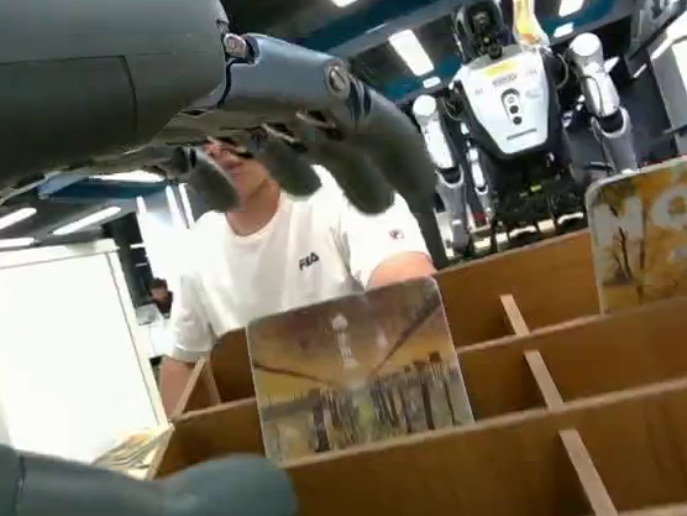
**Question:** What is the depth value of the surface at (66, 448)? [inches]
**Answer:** around 21.5 in

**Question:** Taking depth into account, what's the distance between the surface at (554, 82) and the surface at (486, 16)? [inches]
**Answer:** around 13.2 in

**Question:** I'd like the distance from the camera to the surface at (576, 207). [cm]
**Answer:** around 189.5 cm

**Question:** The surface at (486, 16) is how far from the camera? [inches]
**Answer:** around 75.4 in

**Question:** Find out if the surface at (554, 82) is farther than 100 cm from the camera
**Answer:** yes

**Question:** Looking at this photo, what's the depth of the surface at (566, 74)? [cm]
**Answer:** around 189.3 cm

